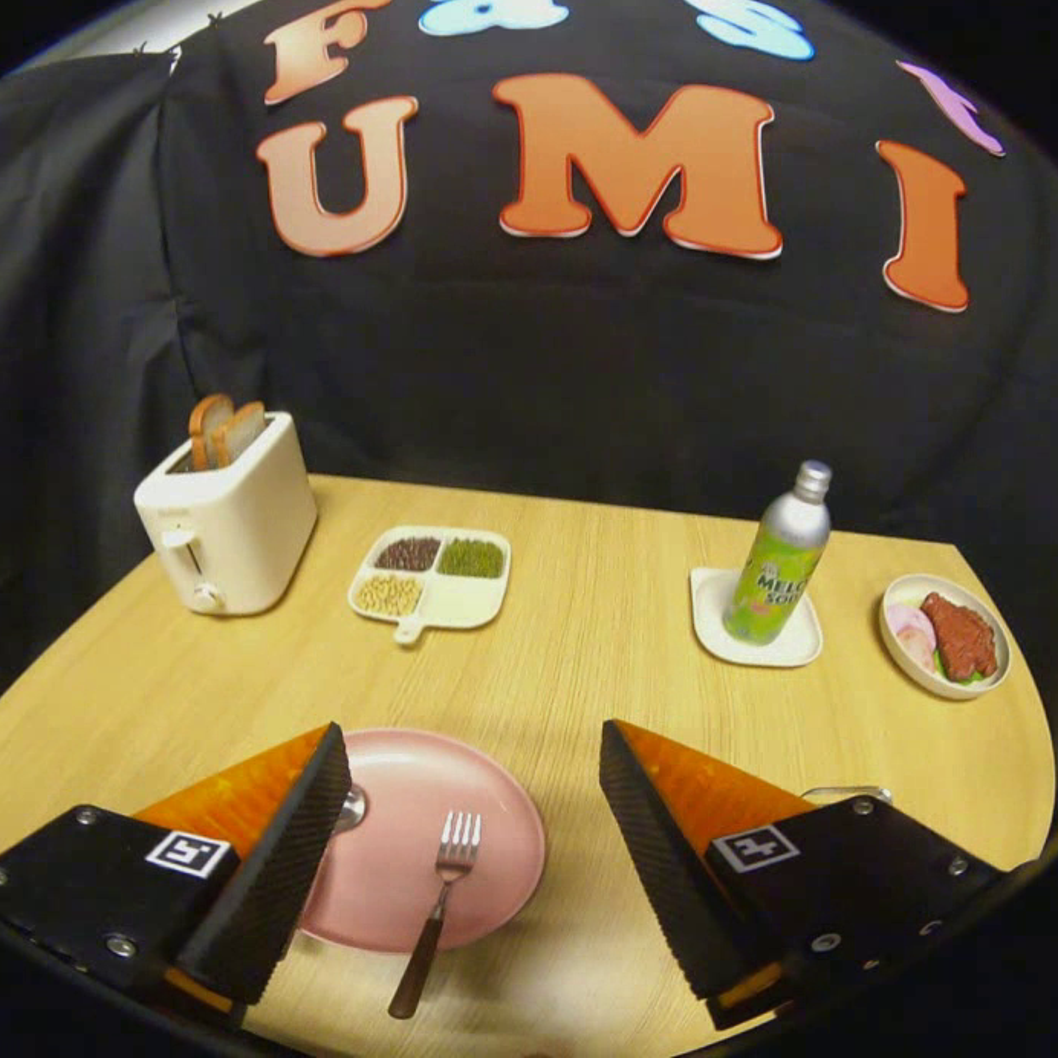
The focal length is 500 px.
Input: If I put my fingers on the right side of the white toaster, from the camera's view, are they between the white toaster and the green bottle at x=783, y=557?
Output: Yes.
Input: Would a robot be mistaken if it reported that the white toaster appears left of the green bottle at x=783, y=557 in the camera image?
Output: No.
